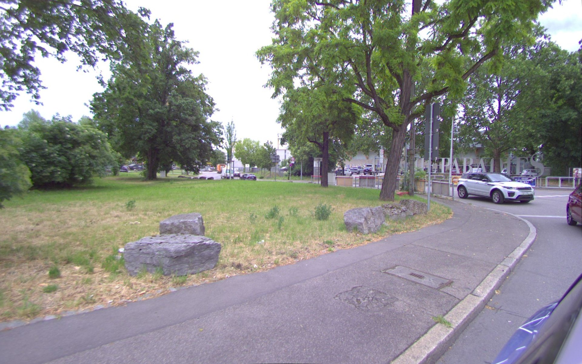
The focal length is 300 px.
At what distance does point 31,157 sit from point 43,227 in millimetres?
12379

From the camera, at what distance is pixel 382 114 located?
1203 centimetres

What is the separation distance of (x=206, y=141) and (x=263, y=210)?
25184 millimetres

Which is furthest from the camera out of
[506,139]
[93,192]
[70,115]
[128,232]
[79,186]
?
[506,139]

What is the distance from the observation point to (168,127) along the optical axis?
87.9 feet

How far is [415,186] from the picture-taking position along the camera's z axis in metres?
17.3

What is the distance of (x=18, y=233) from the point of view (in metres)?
5.87

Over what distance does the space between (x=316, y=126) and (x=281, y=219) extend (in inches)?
484

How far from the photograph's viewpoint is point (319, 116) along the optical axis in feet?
52.7

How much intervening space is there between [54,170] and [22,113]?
46.8 meters

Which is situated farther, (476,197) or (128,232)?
(476,197)

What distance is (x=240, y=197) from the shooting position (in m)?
13.0

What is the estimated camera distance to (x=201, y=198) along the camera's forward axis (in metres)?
12.4

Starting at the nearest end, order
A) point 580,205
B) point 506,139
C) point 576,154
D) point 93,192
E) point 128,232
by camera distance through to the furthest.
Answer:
point 128,232, point 580,205, point 93,192, point 576,154, point 506,139

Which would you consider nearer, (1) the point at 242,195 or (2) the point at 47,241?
(2) the point at 47,241

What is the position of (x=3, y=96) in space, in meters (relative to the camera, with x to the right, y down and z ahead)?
(-13.80, -3.85, 14.64)

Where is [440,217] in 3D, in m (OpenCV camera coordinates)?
(5.19, 1.25, 10.18)

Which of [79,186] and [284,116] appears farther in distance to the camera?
[79,186]

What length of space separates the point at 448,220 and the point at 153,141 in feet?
93.3

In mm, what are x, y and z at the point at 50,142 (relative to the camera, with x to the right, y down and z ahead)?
(-13378, -1952, 16993)

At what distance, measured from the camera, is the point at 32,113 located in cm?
4956

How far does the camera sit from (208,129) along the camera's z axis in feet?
113

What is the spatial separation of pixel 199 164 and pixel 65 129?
21.1 m
